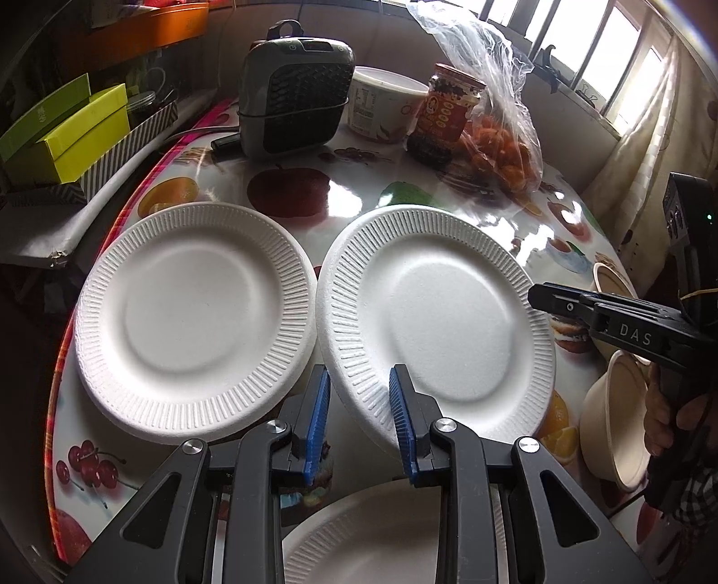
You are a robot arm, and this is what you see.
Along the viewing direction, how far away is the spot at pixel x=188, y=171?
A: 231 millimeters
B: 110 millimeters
A
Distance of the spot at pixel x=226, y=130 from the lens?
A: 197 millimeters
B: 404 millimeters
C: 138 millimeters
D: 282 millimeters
D
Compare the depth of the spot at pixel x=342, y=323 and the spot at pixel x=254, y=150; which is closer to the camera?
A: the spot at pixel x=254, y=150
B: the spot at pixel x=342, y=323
B
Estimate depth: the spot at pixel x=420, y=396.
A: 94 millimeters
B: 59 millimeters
A
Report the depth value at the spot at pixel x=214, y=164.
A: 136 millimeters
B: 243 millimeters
B
